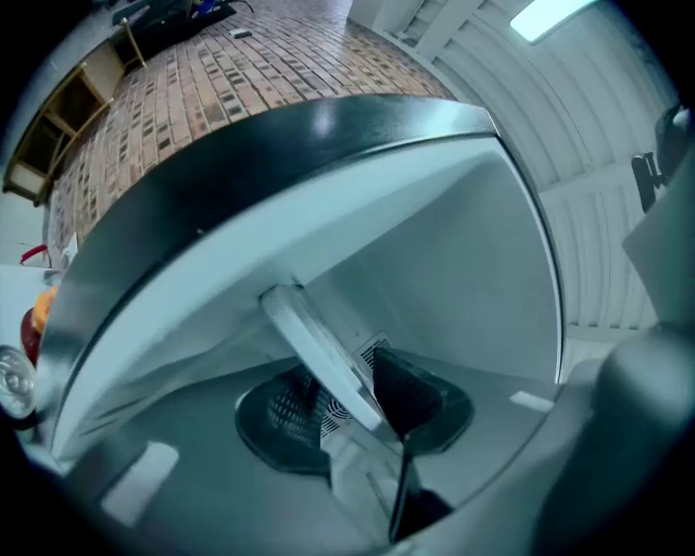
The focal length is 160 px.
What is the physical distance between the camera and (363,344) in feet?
0.77

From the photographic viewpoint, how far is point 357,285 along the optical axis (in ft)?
0.78

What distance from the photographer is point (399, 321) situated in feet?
0.82

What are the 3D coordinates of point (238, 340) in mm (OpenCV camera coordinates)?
(-150, 90, 189)

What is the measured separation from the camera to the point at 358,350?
0.761ft

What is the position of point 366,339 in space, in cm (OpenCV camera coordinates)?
(2.6, 9.8, 23.6)

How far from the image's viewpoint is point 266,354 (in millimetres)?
198

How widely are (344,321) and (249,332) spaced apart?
133mm

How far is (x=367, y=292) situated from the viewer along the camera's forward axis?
0.787ft

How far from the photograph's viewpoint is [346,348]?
0.748ft

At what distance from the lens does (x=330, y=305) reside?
0.22 m

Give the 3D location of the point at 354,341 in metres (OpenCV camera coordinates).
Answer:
(0.008, 0.099, 0.231)

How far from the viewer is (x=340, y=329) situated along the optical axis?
0.23 m
